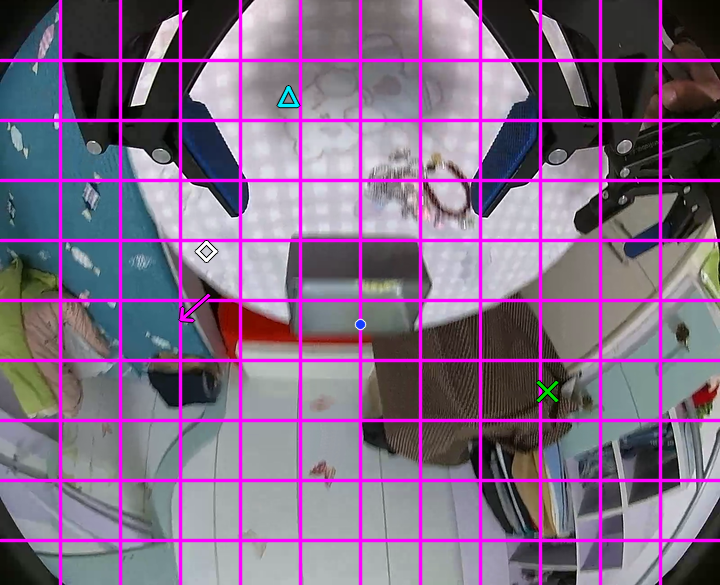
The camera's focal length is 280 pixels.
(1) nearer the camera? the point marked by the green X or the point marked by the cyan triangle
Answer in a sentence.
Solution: The point marked by the cyan triangle is closer to the camera.
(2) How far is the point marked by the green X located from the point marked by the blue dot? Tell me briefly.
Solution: Around 0.760 metres, point to point.
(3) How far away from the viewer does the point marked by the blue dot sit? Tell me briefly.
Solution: 0.336 metres or so.
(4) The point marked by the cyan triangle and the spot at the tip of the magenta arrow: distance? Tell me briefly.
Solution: Straight line: 0.910 metres.
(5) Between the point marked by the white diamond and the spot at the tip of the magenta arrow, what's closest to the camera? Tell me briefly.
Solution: Looks like the point marked by the white diamond.
